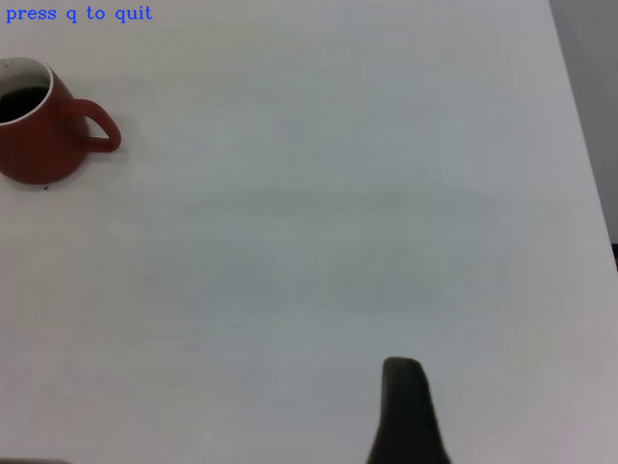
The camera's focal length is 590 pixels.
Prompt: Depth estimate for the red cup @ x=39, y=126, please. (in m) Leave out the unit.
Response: 0.505

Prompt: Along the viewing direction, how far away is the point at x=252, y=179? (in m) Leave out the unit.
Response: 0.570

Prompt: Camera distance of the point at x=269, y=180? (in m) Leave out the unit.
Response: 0.569

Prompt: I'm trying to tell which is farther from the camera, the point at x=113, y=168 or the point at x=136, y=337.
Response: point at x=113, y=168

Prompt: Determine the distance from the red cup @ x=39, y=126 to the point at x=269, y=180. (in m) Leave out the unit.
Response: 0.206

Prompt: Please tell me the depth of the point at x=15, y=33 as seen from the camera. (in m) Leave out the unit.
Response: 0.661

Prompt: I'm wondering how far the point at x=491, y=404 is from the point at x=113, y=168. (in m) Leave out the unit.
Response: 0.402

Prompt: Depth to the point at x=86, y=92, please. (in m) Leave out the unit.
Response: 0.619

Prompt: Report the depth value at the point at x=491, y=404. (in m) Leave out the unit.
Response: 0.466

